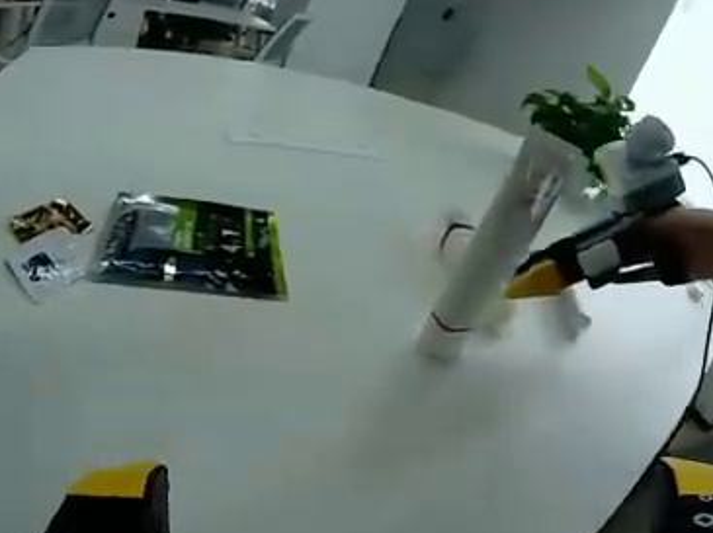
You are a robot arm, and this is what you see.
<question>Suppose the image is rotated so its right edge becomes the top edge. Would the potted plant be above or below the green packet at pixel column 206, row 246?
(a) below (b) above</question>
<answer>b</answer>
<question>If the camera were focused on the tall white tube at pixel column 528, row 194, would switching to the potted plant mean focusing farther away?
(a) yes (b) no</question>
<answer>a</answer>
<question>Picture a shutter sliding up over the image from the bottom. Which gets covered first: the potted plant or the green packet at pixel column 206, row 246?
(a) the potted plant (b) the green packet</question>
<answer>b</answer>
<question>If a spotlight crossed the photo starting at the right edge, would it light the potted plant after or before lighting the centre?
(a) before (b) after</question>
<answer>a</answer>
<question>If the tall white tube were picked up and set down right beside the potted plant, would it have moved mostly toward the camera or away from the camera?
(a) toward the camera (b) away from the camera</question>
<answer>b</answer>
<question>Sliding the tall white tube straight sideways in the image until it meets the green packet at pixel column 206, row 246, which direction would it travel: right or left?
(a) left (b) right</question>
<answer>a</answer>
